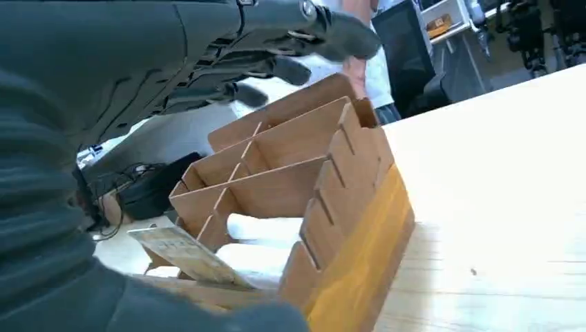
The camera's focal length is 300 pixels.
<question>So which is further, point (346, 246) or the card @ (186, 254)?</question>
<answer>Point (346, 246) sits farther back.</answer>
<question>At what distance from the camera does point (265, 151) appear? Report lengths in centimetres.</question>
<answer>The camera is 26.3cm from point (265, 151).</answer>
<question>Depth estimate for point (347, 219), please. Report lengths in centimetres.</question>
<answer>It's 17.4cm away.</answer>
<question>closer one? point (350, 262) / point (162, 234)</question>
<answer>Point (162, 234) is the nearer one.</answer>
